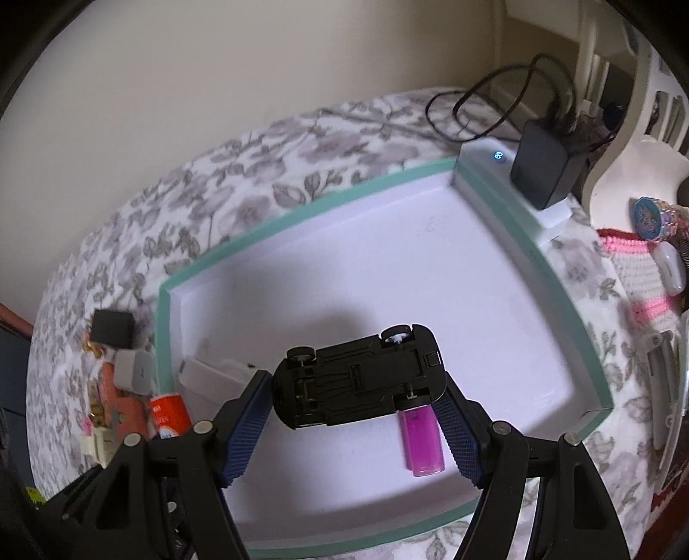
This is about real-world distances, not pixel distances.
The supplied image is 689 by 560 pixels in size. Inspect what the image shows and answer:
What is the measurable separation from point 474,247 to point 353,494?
0.629ft

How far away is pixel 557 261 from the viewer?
167mm

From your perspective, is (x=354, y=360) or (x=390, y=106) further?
(x=390, y=106)

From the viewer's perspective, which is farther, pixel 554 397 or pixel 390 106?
pixel 390 106

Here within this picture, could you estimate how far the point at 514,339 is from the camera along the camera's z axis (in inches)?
5.97

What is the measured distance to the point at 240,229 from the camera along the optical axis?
0.783 feet

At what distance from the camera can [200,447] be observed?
61 mm

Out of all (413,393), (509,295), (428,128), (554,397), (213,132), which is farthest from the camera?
(213,132)

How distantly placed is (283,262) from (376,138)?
182 millimetres

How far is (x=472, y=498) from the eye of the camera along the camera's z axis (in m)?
0.117

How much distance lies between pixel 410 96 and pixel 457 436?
1.388 feet

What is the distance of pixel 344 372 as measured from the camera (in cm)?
10.3

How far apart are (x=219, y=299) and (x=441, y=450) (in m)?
0.203

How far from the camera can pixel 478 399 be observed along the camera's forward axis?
0.143 meters

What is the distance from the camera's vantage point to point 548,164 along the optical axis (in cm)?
12.1

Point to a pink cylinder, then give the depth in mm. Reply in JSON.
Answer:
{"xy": [421, 440], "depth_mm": 132}

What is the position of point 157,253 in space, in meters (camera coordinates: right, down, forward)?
(-0.237, -0.061, 0.260)

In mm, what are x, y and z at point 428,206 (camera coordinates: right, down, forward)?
(66, -81, 205)
